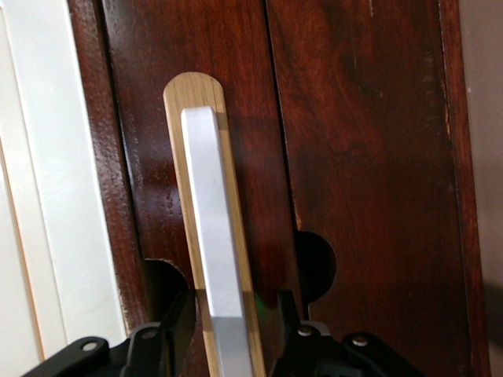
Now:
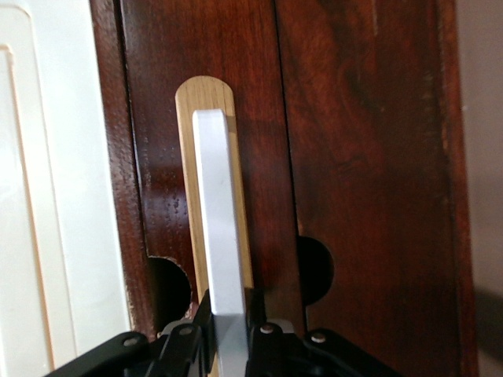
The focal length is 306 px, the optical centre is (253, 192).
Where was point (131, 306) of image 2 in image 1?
[125, 311]
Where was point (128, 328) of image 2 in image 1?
[123, 333]
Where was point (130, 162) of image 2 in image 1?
[118, 161]
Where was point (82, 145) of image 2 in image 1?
[66, 144]
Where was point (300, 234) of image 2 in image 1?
[299, 229]
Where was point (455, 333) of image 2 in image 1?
[464, 325]
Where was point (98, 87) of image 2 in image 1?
[80, 82]
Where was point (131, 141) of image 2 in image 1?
[118, 140]
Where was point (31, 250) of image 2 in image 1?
[18, 257]
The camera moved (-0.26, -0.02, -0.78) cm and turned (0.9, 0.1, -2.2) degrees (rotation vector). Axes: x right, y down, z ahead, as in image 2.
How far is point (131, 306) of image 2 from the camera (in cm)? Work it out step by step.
Match in image 1: (125, 311)
Lens distortion: small
Without the rotation = (125, 311) rotated by (-0.9, -0.1, 2.2) degrees = (119, 312)
Shift in x = 119 - 131 = -12 px
Pixels from centre = 119 - 253 = -134 px
Depth = (focal length * move right - pixels from centre * move ahead) / shift = (306 * (-0.26) - (-134) * (-0.78)) / (-12) = (-79.56 - 104.52) / (-12) = -184.08 / (-12) = 15.3 cm
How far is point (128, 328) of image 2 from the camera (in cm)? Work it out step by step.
Match in image 1: (123, 333)
Lens distortion: small
Without the rotation = (123, 333) rotated by (-0.9, -0.1, 2.2) degrees = (116, 334)
Shift in x = 116 - 128 = -12 px
Pixels from centre = 116 - 253 = -137 px
Depth = (focal length * move right - pixels from centre * move ahead) / shift = (306 * (-0.26) - (-137) * (-0.78)) / (-12) = (-79.56 - 106.86) / (-12) = -186.42 / (-12) = 15.5 cm
